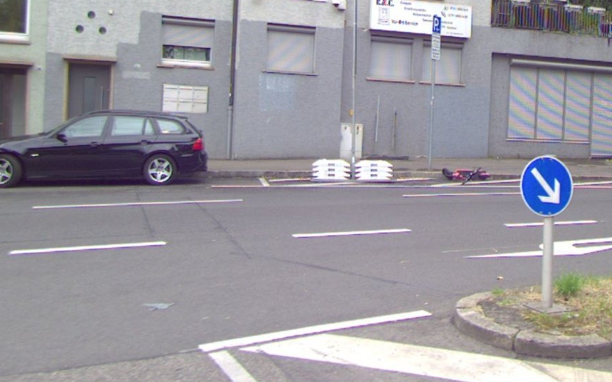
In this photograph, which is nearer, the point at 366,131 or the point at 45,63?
the point at 45,63

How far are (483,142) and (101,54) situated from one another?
1111cm

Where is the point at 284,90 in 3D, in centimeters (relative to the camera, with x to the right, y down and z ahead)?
(-56, -258, 1821)

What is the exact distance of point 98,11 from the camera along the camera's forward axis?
17.2m

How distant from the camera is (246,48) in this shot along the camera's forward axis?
699 inches

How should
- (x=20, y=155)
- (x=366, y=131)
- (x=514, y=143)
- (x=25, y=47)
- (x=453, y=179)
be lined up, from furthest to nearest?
(x=514, y=143)
(x=366, y=131)
(x=25, y=47)
(x=453, y=179)
(x=20, y=155)

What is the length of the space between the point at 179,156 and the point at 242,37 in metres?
4.95

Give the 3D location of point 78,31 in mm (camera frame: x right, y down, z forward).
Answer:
(-5582, -3789, 17097)

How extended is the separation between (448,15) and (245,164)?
7.70m

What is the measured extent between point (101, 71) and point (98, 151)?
15.8ft

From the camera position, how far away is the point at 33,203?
10504 millimetres

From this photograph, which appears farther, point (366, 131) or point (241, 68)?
point (366, 131)

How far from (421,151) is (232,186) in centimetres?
841

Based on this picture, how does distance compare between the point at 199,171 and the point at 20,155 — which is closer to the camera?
the point at 20,155

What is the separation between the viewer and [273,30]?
18.2 meters

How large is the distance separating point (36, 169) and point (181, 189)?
3.10m

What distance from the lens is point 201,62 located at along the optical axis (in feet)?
59.4

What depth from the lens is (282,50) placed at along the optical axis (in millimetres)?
18280

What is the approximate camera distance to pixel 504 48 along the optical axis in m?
20.2

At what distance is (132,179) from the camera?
1412cm

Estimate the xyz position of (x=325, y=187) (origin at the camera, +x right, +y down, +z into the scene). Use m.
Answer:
(0.36, -0.06, 12.67)

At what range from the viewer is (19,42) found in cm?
1686

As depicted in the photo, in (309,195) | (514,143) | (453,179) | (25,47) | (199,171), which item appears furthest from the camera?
(514,143)
